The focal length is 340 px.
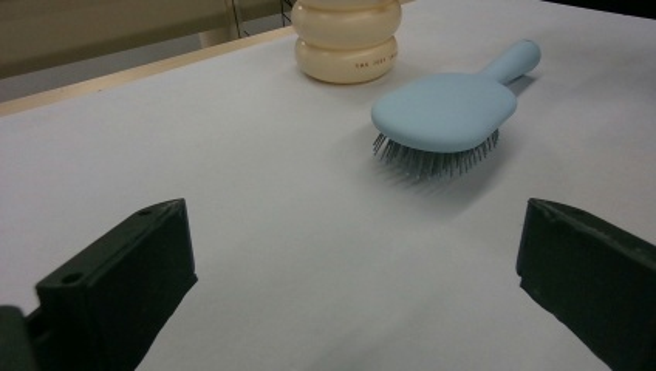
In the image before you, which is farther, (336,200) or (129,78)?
(129,78)

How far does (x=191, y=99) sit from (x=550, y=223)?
1.027ft

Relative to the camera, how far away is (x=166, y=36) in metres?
1.475

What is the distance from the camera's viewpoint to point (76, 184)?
22.8 cm

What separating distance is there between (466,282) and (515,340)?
0.032 m

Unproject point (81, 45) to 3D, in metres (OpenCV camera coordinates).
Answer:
(-0.970, -0.551, 1.308)

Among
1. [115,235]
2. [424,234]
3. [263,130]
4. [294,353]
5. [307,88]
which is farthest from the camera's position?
[307,88]

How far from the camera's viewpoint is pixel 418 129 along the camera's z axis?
0.198 m

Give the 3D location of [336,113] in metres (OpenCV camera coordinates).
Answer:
(0.007, -0.062, 0.289)

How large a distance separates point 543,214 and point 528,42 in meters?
0.313

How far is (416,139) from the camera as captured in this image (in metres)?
0.198

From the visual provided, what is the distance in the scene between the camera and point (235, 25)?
1.633m

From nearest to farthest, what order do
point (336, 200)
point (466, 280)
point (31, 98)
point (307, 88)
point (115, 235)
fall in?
point (115, 235), point (466, 280), point (336, 200), point (307, 88), point (31, 98)

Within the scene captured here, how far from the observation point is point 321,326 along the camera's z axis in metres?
0.151

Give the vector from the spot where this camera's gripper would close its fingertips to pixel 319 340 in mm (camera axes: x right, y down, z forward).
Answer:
(-13, 60, 33)

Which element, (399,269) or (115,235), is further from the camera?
(399,269)

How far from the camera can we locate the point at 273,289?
0.543ft

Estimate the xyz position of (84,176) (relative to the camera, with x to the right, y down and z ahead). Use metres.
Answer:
(-0.172, -0.006, 0.235)

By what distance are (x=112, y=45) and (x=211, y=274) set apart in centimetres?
158.5

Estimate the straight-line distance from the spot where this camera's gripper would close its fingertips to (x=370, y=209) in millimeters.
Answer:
92

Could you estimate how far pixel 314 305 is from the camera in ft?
0.521

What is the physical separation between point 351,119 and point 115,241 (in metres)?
0.230

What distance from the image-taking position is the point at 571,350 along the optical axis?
14.0 centimetres

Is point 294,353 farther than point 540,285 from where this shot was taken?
Yes

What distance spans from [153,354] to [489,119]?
0.220 m

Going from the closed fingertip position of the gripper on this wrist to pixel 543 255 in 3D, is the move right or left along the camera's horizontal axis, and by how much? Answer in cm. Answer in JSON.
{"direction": "right", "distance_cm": 4.2}

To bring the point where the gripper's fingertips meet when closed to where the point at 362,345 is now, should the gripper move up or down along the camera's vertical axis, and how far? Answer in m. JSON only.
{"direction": "down", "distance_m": 0.062}
